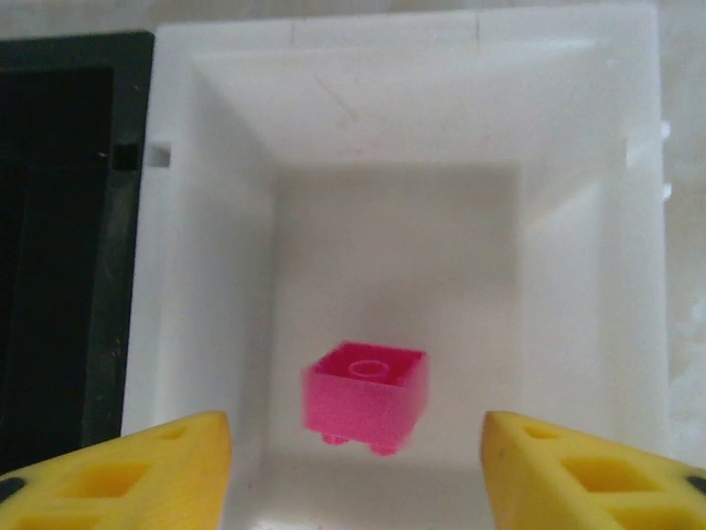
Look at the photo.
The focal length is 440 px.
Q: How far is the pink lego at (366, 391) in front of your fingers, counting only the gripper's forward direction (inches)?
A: 1.6 inches
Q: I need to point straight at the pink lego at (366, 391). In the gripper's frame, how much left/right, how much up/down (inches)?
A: 0.2 inches right, 0.9 inches down
